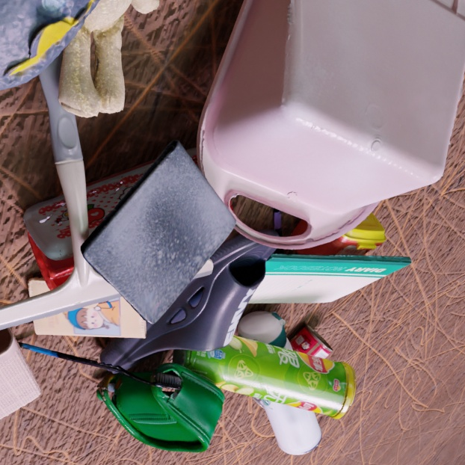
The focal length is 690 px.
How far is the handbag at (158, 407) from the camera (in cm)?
81.6
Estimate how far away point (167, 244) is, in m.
0.543
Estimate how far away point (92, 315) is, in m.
0.677
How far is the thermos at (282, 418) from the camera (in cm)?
94.7
